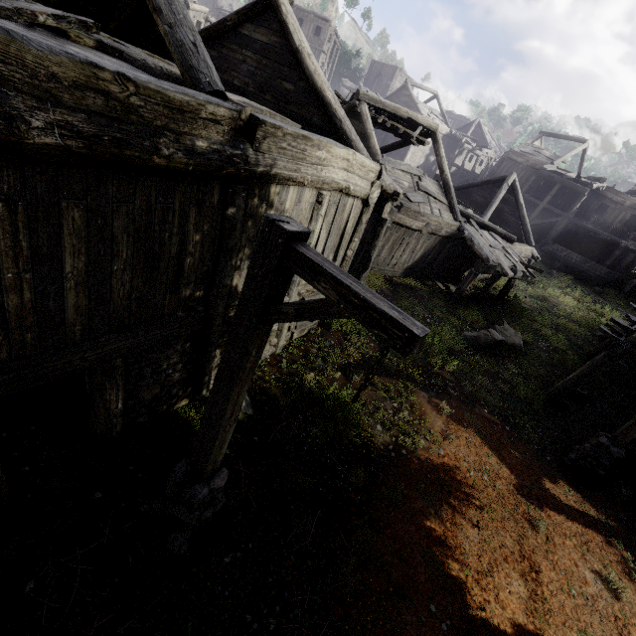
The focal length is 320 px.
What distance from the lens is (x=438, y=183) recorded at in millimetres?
16156

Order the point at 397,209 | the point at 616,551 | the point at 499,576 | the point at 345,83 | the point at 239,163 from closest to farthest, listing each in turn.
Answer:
the point at 239,163 < the point at 499,576 < the point at 616,551 < the point at 397,209 < the point at 345,83

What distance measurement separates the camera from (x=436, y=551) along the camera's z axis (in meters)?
5.72

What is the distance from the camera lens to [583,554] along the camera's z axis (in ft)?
22.8

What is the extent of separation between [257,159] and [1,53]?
271 centimetres

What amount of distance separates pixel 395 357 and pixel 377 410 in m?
2.65

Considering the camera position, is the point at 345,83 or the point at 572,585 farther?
the point at 345,83

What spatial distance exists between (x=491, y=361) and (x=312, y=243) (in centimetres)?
949

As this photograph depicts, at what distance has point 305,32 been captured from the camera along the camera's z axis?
37.6m

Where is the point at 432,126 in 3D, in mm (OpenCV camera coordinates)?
(5820, -9700, 16125)

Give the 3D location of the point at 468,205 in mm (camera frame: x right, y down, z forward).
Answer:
(11666, -8740, 24641)

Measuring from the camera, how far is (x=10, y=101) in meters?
2.34

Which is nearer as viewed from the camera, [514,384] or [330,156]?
[330,156]

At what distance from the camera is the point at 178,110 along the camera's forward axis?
11.0 feet

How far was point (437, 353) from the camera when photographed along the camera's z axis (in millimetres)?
11500

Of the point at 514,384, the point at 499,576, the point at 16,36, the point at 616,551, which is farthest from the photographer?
the point at 514,384

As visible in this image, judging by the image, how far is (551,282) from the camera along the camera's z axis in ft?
75.8

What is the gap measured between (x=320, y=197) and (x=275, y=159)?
1641 mm

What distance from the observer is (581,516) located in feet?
25.4

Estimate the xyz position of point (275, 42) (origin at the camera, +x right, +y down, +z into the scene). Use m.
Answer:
(-1.11, -7.26, 8.38)

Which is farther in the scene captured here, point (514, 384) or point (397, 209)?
point (397, 209)

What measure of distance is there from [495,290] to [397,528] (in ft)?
58.6

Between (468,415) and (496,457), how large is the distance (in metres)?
1.23
